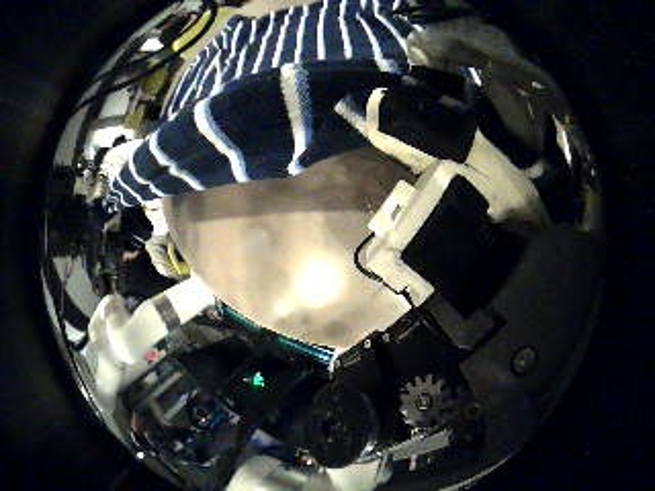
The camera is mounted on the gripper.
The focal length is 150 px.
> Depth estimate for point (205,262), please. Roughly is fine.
0.24 m
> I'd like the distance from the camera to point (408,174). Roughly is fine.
0.11 m
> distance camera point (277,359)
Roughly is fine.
0.33 m
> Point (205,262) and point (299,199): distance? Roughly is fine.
0.23 m
